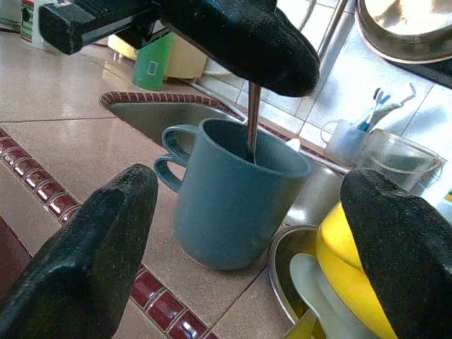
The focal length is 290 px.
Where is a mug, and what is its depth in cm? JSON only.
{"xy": [234, 203], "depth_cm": 18.7}
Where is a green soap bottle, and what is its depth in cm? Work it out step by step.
Location: (152, 58)
Endpoints: (137, 54), (166, 63)
Apparent size = √((166 − 137)² + (63 − 54)²) = 30 px
Physical size ≈ 5.9 cm
Distance = focal length × physical size ÷ apparent size = 290 × 5.9 ÷ 30 = 57.0 cm
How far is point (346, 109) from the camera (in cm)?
63.3
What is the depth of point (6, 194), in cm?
26.2
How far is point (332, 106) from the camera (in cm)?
64.7
